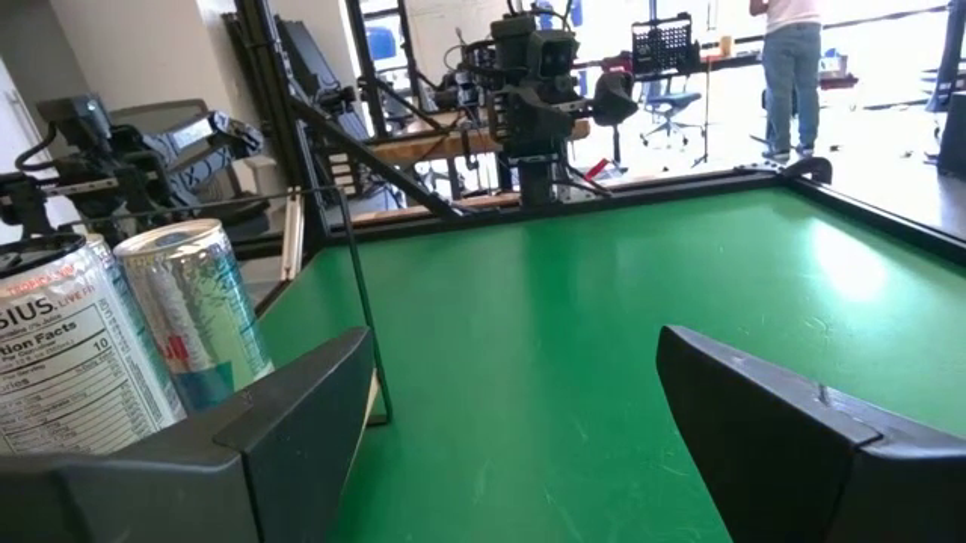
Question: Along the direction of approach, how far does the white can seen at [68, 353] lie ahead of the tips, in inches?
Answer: 2.6 in or so.

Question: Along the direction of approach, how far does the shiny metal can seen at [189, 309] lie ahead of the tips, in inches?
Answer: 6.1 in or so.

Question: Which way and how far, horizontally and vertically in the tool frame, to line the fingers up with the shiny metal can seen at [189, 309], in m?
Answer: It's 0.177 m to the left and 0.061 m down.

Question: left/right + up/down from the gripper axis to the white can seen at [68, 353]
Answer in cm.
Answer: Aligning the claw with the white can seen at [68, 353] in the gripper's frame takes 16.7 cm to the left and 3.7 cm down.

